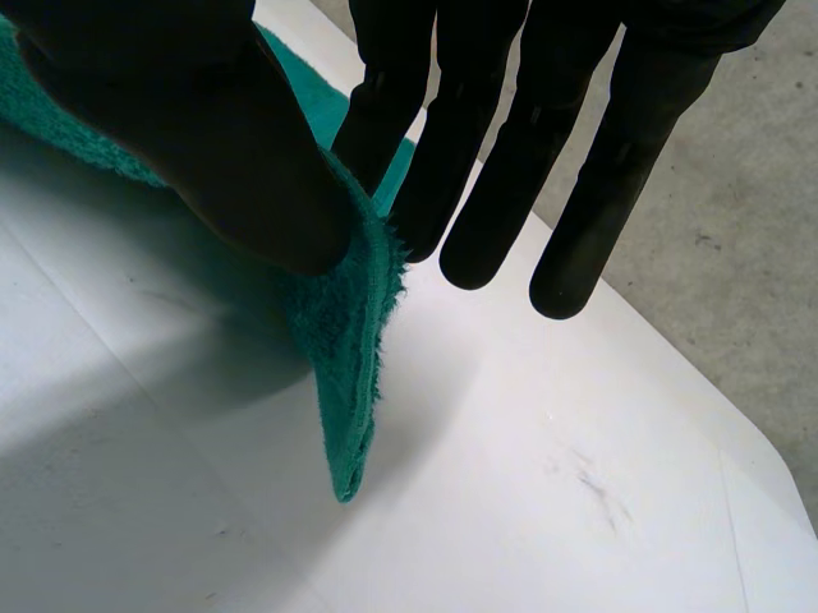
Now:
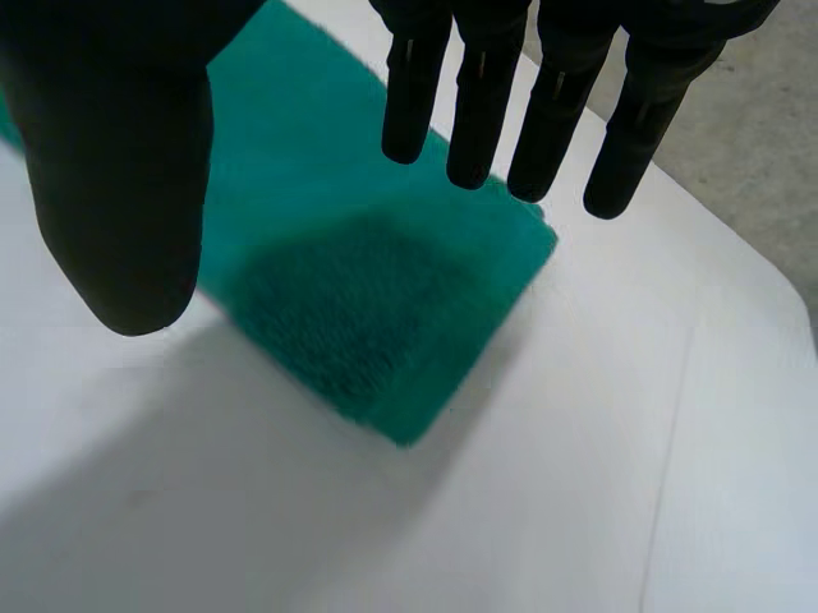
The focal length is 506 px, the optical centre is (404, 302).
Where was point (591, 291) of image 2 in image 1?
[650, 514]
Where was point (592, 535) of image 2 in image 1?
out of view
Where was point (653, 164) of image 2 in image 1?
[645, 321]
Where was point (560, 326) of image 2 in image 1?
[642, 573]
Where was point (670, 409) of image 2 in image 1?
out of view
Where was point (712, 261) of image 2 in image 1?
[717, 437]
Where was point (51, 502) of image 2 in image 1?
out of view
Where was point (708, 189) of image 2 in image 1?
[695, 349]
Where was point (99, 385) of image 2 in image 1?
out of view
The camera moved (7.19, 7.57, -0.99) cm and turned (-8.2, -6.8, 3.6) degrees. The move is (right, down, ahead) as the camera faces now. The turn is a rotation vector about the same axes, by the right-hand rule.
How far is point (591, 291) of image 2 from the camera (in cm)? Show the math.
Match in image 1: (650, 514)
Lens distortion: small
Without the rotation = (650, 514) rotated by (8.2, 6.8, -3.6) degrees = (726, 427)
Shift in y = 427 - 291 = 136 px
Pixels from centre = 427 - 302 = 125 px
Depth = (focal length · move down - pixels from centre · move ahead) / shift = (506 · 7.57 - 125 · (-0.99)) / 136 = (3830.42 - (-123.75)) / 136 = 3954.17 / 136 = 29.1 cm
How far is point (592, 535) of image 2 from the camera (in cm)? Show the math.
Match in image 1: out of view, so can't triangulate
Estimated depth ≈ 17.6 cm
